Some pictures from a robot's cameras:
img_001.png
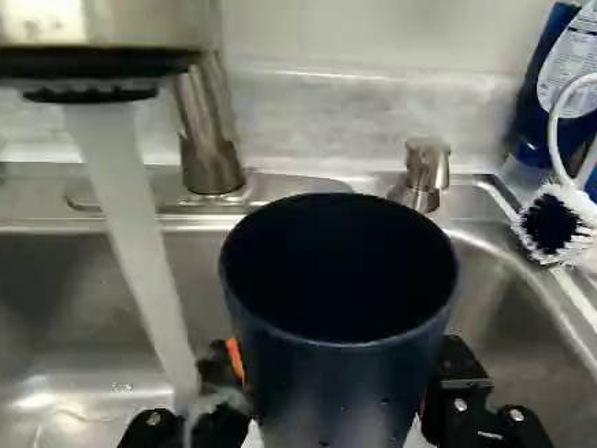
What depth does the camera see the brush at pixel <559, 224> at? 23.8 cm
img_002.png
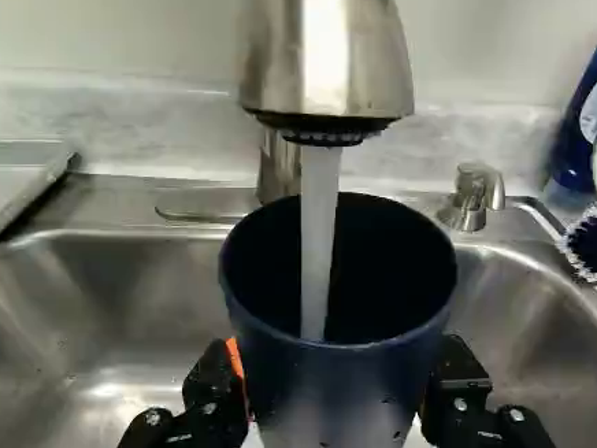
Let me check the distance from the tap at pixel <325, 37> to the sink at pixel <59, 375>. 42.3 cm
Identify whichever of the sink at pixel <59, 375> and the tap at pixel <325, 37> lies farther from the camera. the sink
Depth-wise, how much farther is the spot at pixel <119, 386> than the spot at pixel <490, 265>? 7.0 cm
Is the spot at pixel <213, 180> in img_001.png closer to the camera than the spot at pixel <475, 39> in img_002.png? yes
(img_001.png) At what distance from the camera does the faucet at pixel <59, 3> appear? 5.5 cm
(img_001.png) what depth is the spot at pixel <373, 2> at 32.9 cm
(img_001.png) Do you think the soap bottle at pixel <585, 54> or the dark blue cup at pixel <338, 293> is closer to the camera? the dark blue cup
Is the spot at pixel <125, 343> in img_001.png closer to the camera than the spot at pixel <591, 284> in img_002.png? no
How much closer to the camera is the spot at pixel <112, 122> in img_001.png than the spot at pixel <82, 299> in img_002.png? 26.6 cm
